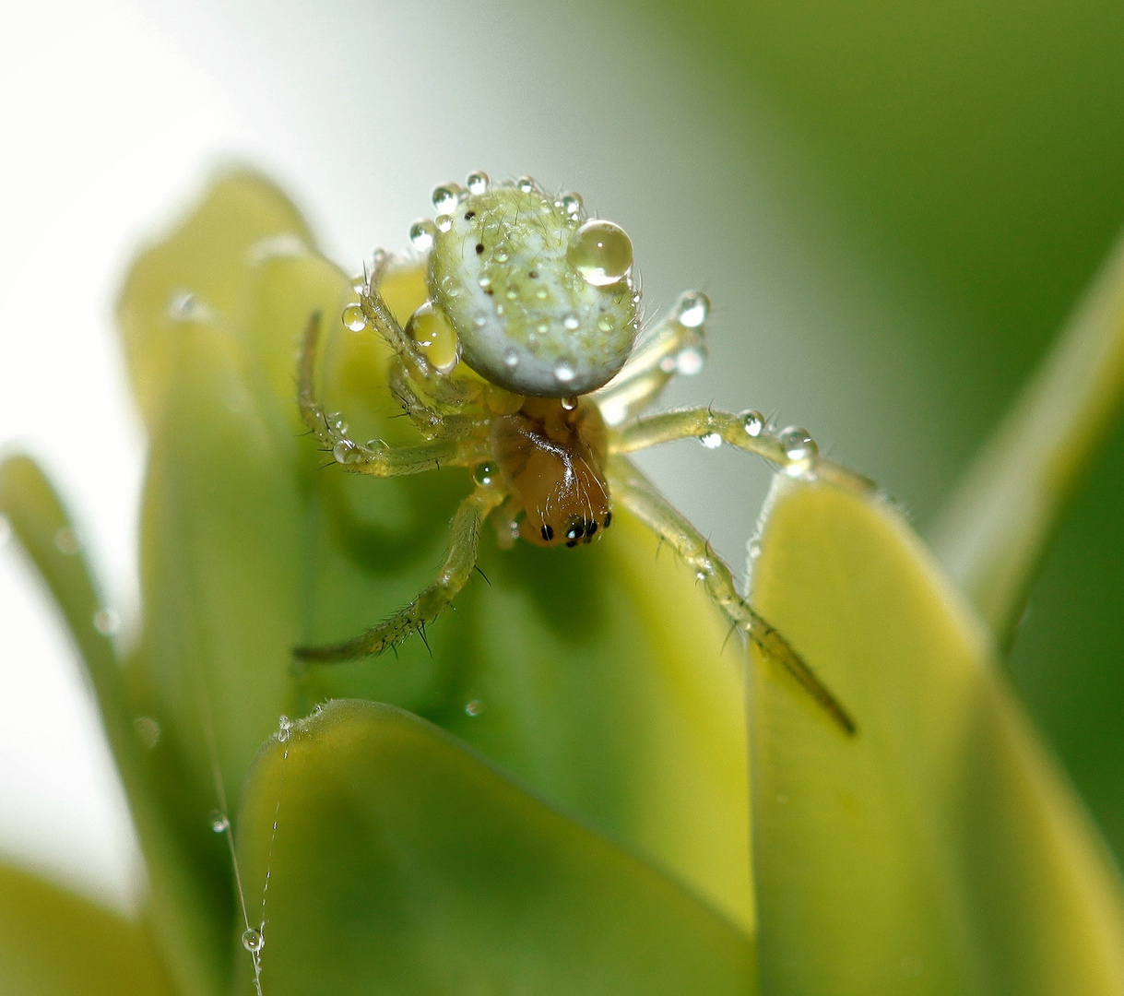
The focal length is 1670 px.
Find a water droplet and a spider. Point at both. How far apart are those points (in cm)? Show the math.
Water droplet: pixel (600, 253), depth ≈ 2.5 cm
Spider: pixel (542, 397), depth ≈ 2.6 cm
Offset in the image plane ≈ 0.2 cm
Depth offset = 2.6 - 2.5 = 0.1 cm
Total distance = √(offset in the image plane² + depth offset²) = √(0.2² + 0.1²) = 0.2 cm
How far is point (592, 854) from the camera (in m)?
0.02
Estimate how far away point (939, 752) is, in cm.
2.1
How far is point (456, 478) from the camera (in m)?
0.02
